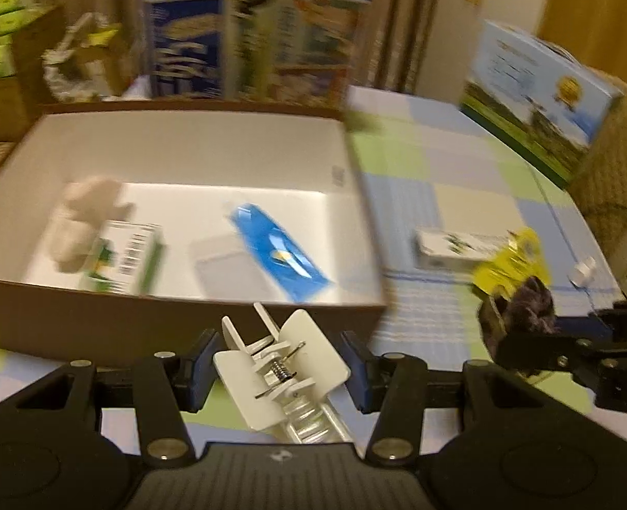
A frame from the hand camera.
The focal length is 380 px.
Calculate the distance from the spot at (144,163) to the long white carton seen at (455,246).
371 millimeters
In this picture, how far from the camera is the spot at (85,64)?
883 millimeters
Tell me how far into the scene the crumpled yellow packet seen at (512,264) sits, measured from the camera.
402 millimeters
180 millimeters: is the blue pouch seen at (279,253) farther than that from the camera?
yes
